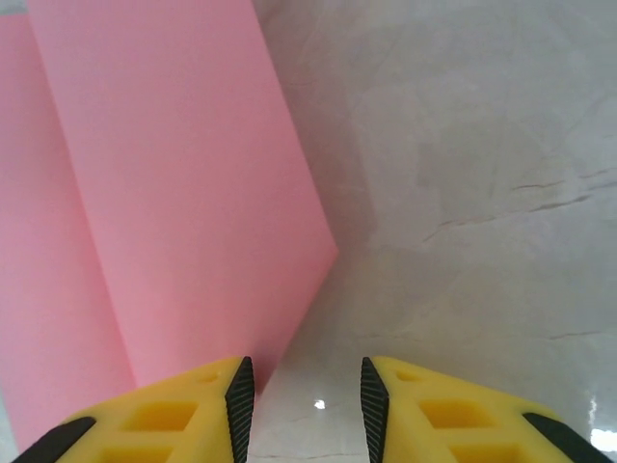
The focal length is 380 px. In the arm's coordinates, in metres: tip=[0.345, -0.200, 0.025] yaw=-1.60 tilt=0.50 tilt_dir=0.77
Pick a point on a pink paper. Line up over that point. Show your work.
Pink paper: pixel (213, 240)
Where the gripper would land: (319, 359)
Error right in the image ≈ -0.028 m
Error up in the image ≈ 0.032 m
Image right, in the arm's axes = (cos(yaw), sin(yaw)) = (cos(-1.60), sin(-1.60)) = (-0.029, -1.000)
Image up, in the arm's axes = (-sin(yaw), cos(yaw)) = (1.000, -0.029)
Move = error right · image right + error up · image up = -0.028 · (-0.029, -1.000) + 0.032 · (1.000, -0.029) = (0.033, 0.027) m
Goal = tip + move = (0.345, -0.200) + (0.033, 0.027) = (0.378, -0.173) m
Length of the move = √(0.033² + 0.027²) = 0.043 m
Lined up before the move (within 0.02 m)? 0.043 ≥ 0.02, so no
